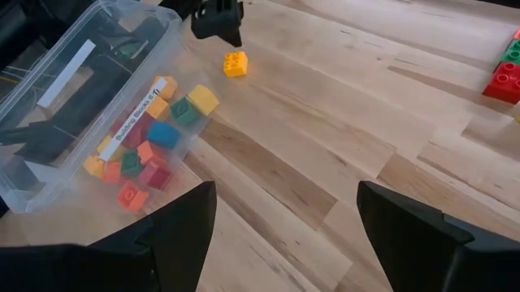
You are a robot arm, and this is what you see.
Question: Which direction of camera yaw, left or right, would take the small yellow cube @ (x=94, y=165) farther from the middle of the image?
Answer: Right.

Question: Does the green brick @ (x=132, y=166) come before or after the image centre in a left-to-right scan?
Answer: Before.

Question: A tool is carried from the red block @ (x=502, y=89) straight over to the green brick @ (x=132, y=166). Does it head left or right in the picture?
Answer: Left.

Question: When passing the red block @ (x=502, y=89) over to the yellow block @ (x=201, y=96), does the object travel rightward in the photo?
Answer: No.

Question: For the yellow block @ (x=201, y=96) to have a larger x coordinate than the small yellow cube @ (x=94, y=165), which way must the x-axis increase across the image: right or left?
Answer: Right.

